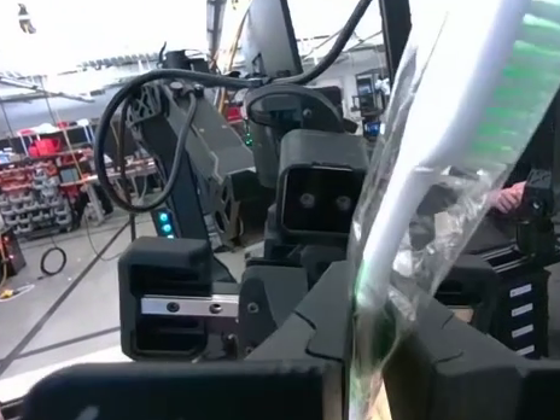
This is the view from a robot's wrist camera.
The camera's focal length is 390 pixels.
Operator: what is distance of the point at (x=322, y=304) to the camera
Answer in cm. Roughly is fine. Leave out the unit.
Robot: 8
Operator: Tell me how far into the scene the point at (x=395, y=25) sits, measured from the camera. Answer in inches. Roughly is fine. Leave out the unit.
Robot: 21
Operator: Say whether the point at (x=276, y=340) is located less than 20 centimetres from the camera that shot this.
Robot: yes
